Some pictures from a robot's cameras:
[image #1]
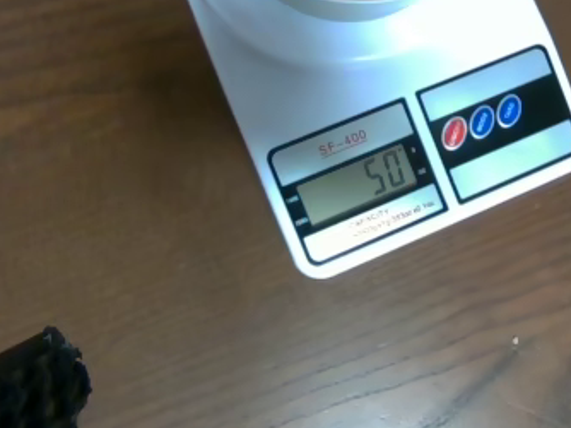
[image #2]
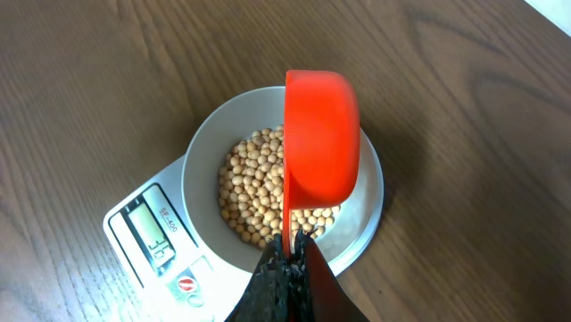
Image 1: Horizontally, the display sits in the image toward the right.
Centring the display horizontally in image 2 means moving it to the right.
